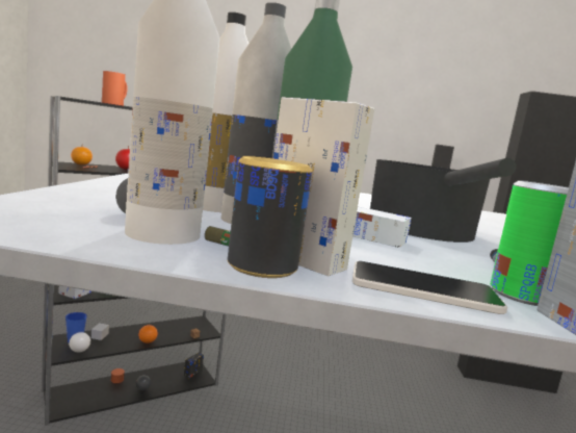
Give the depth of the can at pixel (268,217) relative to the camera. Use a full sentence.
The can at pixel (268,217) lies at roughly 385 millimeters from the camera.
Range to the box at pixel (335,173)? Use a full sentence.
The box at pixel (335,173) sits 417 millimeters from the camera.
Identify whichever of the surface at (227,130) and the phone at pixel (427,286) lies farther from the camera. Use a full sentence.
Of the surface at (227,130) and the phone at pixel (427,286), the one with the larger depth is the surface at (227,130).
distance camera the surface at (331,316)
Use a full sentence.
The distance between the lens and the surface at (331,316) is 370 millimeters.
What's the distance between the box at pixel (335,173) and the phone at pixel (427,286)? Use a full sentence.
As the crow flies, the box at pixel (335,173) to the phone at pixel (427,286) is 146 millimeters.
